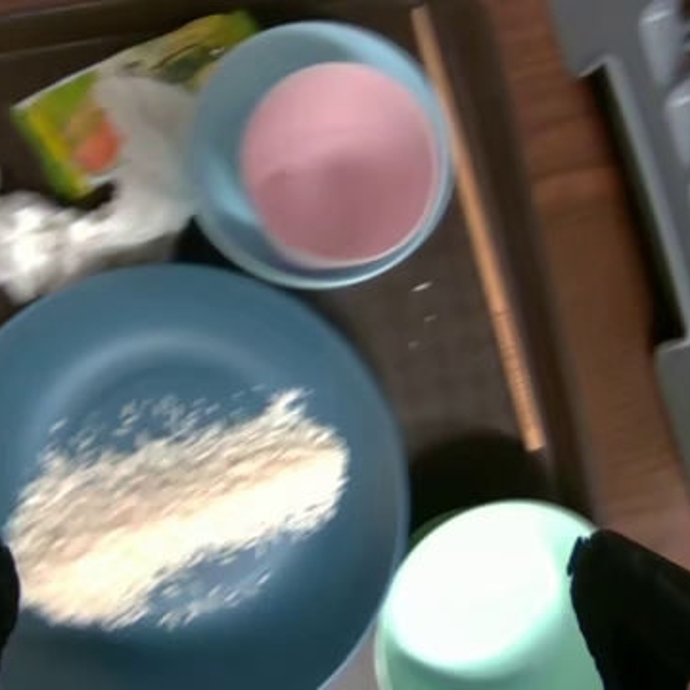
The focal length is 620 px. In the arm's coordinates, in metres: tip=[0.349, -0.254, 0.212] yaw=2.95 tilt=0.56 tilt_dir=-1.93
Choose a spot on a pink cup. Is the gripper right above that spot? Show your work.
Pink cup: pixel (338, 163)
Where the gripper would land: (242, 455)
Error right in the picture: about 0.032 m
Error up in the picture: about 0.115 m
Picture right, in the arm's axes = (cos(yaw), sin(yaw)) = (cos(2.95), sin(2.95)) = (-0.982, 0.190)
Picture up, in the arm's axes = (-sin(yaw), cos(yaw)) = (-0.190, -0.982)
Move = error right * picture right + error up * picture up = 0.032 * (-0.982, 0.190) + 0.115 * (-0.190, -0.982) = (-0.053, -0.107) m
New position = tip + move = (0.349, -0.254) + (-0.053, -0.107) = (0.296, -0.361) m
Distance to move = sqrt((-0.053)^2 + (-0.107)^2) = 0.119 m
Lined up (within 0.02 m)? 0.119 >= 0.02, so no
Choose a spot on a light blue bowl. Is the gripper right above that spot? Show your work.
Light blue bowl: pixel (305, 45)
Where the gripper would land: (242, 455)
Error right in the picture: about 0.025 m
Error up in the picture: about 0.187 m
Picture right, in the arm's axes = (cos(yaw), sin(yaw)) = (cos(2.95), sin(2.95)) = (-0.982, 0.190)
Picture up, in the arm's axes = (-sin(yaw), cos(yaw)) = (-0.190, -0.982)
Move = error right * picture right + error up * picture up = 0.025 * (-0.982, 0.190) + 0.187 * (-0.190, -0.982) = (-0.060, -0.179) m
New position = tip + move = (0.349, -0.254) + (-0.060, -0.179) = (0.289, -0.433) m
Distance to move = sqrt((-0.060)^2 + (-0.179)^2) = 0.189 m
Lined up (within 0.02 m)? 0.189 >= 0.02, so no
